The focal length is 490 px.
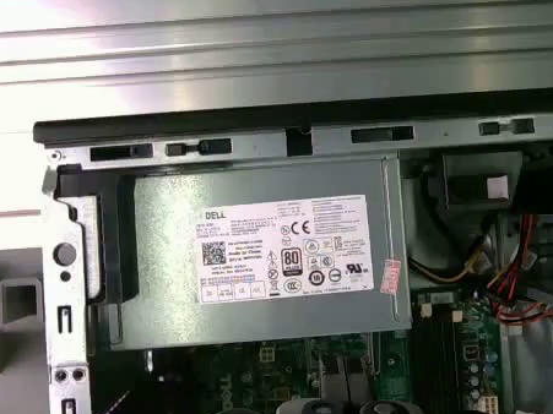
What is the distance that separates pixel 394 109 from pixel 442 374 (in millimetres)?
227

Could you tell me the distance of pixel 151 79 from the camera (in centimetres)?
38.5

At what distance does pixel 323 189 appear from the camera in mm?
216

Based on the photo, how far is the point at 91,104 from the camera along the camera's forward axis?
387 mm

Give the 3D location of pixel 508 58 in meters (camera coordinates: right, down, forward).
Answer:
(0.185, -0.119, 0.370)

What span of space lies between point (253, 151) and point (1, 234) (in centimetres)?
27.7

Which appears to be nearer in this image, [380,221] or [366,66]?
[380,221]

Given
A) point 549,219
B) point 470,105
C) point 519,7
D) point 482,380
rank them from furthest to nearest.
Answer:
point 519,7
point 482,380
point 549,219
point 470,105

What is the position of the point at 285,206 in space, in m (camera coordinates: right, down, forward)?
(0.004, 0.000, 0.217)

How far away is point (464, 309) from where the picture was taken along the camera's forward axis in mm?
348

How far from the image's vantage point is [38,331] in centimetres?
38.3

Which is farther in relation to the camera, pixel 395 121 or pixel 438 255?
pixel 438 255

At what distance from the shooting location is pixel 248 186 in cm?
21.8

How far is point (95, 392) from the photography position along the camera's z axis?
21.3 centimetres

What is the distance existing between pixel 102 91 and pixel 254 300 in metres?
0.250

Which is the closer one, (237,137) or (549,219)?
(237,137)

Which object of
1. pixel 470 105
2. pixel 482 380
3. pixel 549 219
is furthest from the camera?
pixel 482 380

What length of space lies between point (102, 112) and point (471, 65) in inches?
11.57

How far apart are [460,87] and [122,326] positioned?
0.301 metres

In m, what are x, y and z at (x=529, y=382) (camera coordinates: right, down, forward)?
(0.194, 0.135, 0.361)

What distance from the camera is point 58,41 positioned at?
0.390 meters

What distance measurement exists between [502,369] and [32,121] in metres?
0.407

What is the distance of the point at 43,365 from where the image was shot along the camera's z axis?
1.255ft
